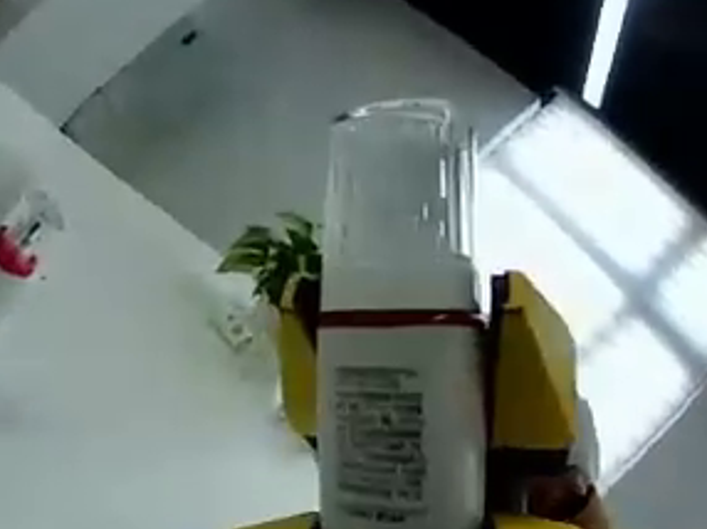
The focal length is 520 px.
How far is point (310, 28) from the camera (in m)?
3.157
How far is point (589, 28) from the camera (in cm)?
249.0
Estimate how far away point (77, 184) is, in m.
0.875
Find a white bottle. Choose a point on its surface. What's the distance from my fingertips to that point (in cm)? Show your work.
Where the fingertips would meet: pixel (384, 478), depth ≈ 12.4 cm
White bottle: pixel (394, 446), depth ≈ 9.0 cm
Ahead = object depth - fingertip depth = 9.0 - 12.4 = -3.4 cm
Right of the fingertips ≈ 0.2 cm
Down from the fingertips ≈ -2.0 cm
Straight-line distance = √(ahead² + right² + down²) = √((-3.4)² + 0.2² + (-2.0)²) = 3.9 cm
